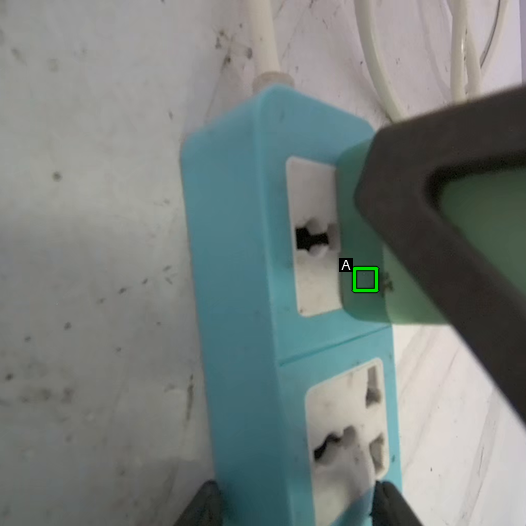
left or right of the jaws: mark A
right
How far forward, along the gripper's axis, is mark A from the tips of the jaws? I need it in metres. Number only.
0.016
